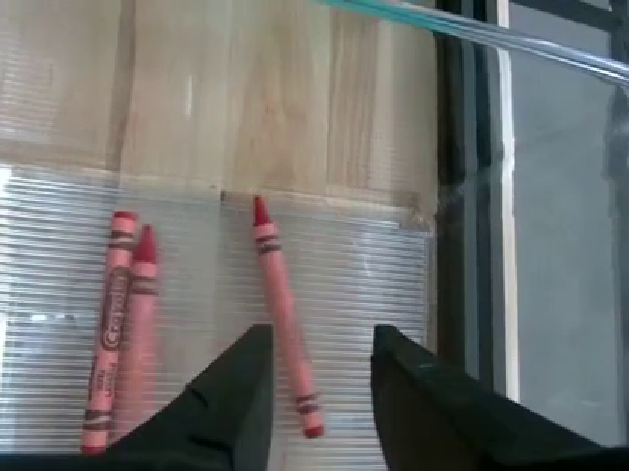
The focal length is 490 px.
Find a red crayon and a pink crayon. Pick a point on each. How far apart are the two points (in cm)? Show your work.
Red crayon: pixel (97, 421), depth ~ 17.0 cm
Pink crayon: pixel (290, 338), depth ~ 19.2 cm
Offset across the image ~ 7.2 cm
Depth offset = 19.2 - 17.0 = 2.2 cm
Straight-line distance = sqrt(offset across the image**2 + depth offset**2) = sqrt(7.2**2 + 2.2**2) = 7.5 cm
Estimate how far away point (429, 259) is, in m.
0.214
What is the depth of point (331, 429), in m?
0.195
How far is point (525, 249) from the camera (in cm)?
21.9
